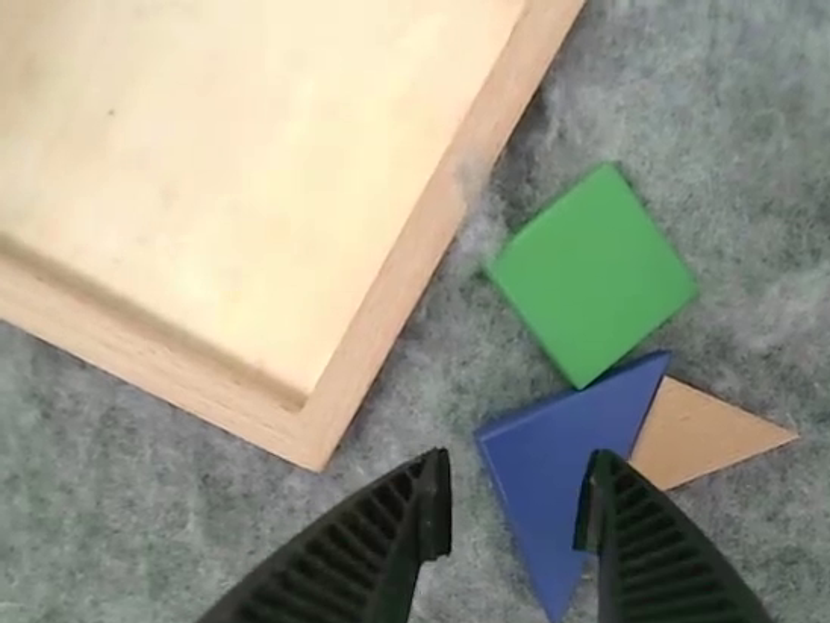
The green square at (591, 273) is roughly 1.4 inches across.
